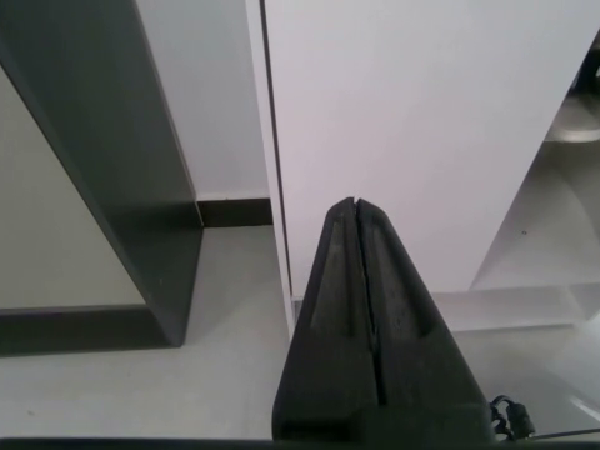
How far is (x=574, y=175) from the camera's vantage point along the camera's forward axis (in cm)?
61.9

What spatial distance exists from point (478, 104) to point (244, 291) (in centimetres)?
49.5

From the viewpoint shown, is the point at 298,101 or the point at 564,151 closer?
the point at 298,101

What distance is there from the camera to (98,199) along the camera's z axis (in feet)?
1.375

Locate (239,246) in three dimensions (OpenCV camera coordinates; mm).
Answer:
(-112, 41, 775)

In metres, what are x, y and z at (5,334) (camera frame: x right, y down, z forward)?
(-0.446, 0.167, 0.640)

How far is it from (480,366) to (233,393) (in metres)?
0.371

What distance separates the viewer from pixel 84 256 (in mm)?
470

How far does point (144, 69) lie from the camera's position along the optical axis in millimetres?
553

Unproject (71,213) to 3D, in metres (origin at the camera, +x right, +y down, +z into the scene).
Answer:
(-0.228, -0.012, 0.422)

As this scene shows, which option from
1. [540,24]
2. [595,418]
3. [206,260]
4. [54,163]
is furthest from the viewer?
[206,260]

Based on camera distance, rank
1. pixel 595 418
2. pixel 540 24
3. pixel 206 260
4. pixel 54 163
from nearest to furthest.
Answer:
pixel 540 24 → pixel 54 163 → pixel 595 418 → pixel 206 260

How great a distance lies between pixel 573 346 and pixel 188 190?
2.226 feet

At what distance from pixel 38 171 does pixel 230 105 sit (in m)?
0.312

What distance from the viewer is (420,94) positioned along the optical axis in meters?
0.327

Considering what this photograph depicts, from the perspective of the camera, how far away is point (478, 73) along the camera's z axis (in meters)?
0.313

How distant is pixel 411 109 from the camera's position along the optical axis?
338mm

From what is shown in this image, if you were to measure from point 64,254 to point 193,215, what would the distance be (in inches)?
11.62

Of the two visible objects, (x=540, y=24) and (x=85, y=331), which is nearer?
(x=540, y=24)

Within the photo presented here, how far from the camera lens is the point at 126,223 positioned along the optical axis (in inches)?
18.84

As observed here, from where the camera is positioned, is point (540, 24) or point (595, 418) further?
point (595, 418)

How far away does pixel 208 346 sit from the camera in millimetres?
642

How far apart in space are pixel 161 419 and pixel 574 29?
0.637 metres
